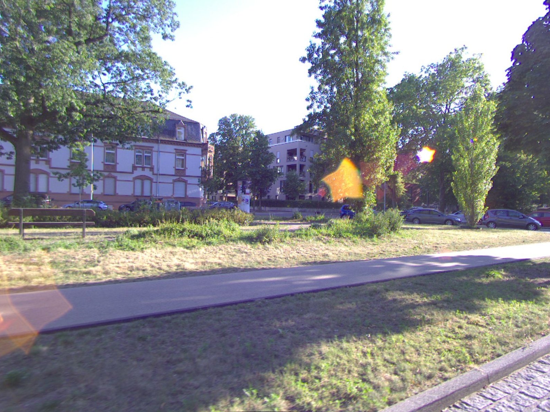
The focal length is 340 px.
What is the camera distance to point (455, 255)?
968 cm

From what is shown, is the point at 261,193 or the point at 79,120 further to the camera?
the point at 261,193

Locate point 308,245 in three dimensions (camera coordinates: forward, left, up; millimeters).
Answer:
(10046, -1002, -1123)

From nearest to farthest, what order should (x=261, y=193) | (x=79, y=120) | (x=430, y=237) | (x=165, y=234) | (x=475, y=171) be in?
(x=165, y=234)
(x=430, y=237)
(x=475, y=171)
(x=79, y=120)
(x=261, y=193)

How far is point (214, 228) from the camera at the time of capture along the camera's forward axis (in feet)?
34.5

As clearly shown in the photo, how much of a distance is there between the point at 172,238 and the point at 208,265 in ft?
8.01

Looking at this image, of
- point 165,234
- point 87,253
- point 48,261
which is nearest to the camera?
point 48,261

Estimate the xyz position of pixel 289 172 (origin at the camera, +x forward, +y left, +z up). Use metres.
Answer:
(60.82, -2.55, 5.74)

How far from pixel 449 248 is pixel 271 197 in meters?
52.0

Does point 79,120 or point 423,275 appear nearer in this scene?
point 423,275

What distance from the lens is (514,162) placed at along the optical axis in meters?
37.0

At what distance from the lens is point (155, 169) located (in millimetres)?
45160

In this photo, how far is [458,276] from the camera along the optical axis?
23.8 feet

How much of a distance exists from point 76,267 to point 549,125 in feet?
29.8

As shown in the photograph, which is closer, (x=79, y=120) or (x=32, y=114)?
(x=32, y=114)

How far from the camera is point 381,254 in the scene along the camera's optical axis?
31.5ft

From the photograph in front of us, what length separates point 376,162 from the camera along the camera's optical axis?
2271 cm

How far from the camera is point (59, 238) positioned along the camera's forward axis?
8.89m

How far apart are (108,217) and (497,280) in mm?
13937

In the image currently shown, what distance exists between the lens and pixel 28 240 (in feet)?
27.2

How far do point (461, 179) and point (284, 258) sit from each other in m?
16.8

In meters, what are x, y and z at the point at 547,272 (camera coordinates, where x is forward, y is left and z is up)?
(7.53, -5.95, -1.41)

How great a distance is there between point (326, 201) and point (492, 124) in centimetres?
5346
